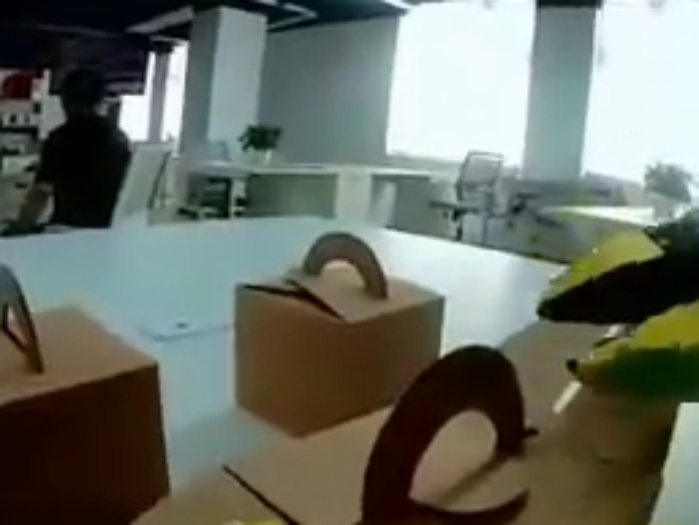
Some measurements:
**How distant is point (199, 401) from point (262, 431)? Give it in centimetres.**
Around 6.1 centimetres

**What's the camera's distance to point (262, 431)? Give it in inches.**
Around 13.6 inches

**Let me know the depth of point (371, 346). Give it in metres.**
Around 0.317 metres

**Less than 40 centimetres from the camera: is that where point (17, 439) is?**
Yes

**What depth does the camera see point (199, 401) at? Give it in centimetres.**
Around 38.0 centimetres

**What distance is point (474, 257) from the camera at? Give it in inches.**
Around 39.5 inches

